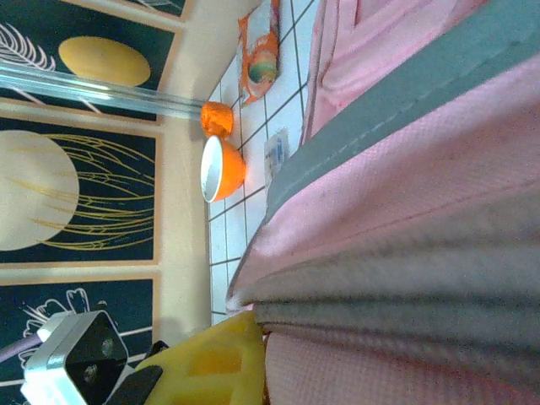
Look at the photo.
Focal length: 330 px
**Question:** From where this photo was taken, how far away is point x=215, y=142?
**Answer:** Looks like 59.4 cm.

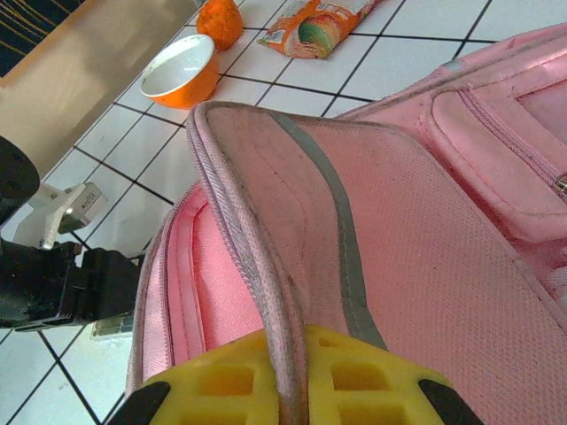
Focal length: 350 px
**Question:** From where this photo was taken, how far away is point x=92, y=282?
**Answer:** Looks like 27.9 cm.

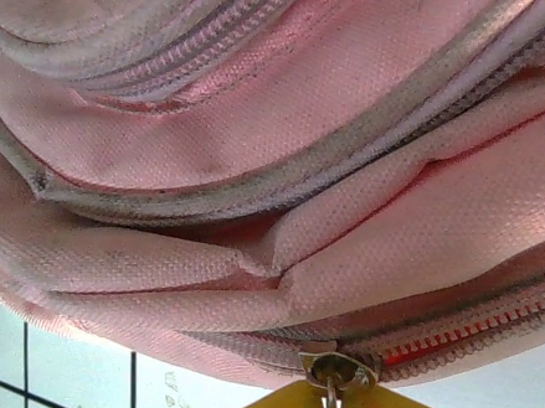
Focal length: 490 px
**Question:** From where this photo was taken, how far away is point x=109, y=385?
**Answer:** Looks like 26.0 cm.

